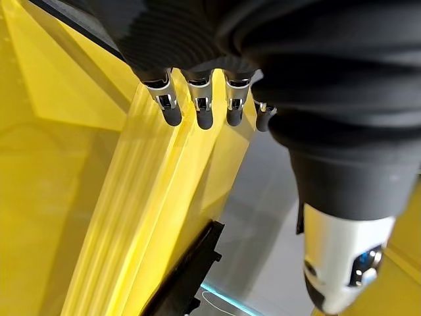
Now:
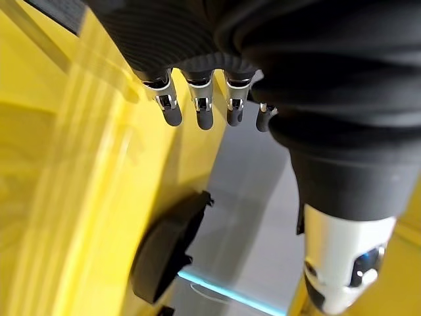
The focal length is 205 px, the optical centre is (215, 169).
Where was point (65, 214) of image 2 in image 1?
[121, 233]
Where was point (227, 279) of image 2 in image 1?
[239, 291]
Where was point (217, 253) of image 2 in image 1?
[230, 264]
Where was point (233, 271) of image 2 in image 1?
[245, 284]
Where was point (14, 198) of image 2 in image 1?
[53, 201]
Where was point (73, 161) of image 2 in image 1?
[132, 188]
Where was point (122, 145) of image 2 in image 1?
[171, 173]
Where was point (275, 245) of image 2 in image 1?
[289, 262]
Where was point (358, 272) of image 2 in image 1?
on the gripper
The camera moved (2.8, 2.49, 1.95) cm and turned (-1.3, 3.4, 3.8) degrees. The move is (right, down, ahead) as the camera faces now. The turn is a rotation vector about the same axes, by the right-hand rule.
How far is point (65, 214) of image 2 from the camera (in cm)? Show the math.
In image 1: (121, 233)
Lens distortion: small
Without the rotation = (121, 233) rotated by (1.3, -3.4, -3.8) degrees = (111, 236)
Disparity in x = 111 − 65 = 46 px
Pixels from centre = 111 − 215 = -104 px
Depth = (focal length × move right − pixels from centre × move ahead) ÷ disparity = (205 × 2.8 − (-104) × 1.95) ÷ 46 = (574 − (-202.8)) ÷ 46 = 776.8 ÷ 46 = 16.9 cm
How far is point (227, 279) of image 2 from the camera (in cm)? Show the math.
In image 1: (239, 291)
Lens distortion: small
Without the rotation = (239, 291) rotated by (1.3, -3.4, -3.8) degrees = (234, 283)
Disparity in x = 234 − 227 = 7 px, too small to triangulate
Depth by eye ≈ 82.6 cm
